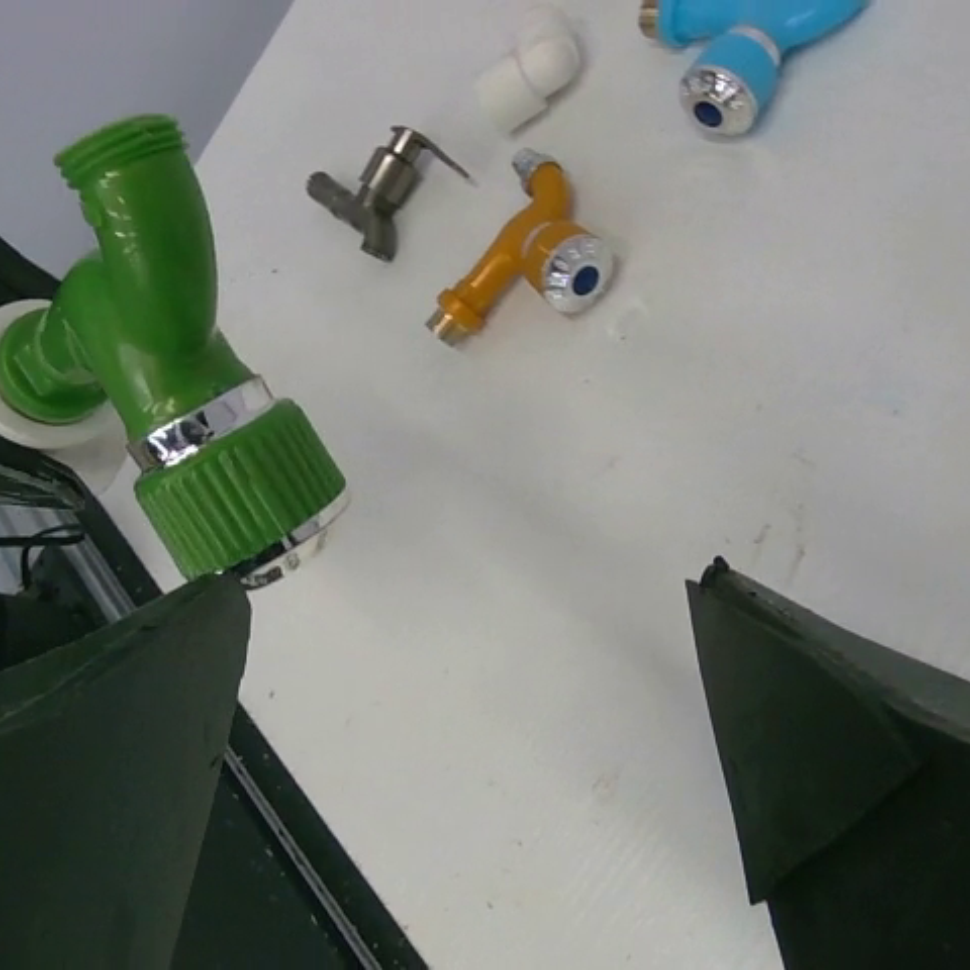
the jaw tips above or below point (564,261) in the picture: below
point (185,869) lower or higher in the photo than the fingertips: lower
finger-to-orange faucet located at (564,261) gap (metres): 0.254
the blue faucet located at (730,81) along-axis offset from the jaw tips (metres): 0.278
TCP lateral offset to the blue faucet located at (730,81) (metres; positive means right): +0.113
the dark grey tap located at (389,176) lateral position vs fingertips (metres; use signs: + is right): -0.052
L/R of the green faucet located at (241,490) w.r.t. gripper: left
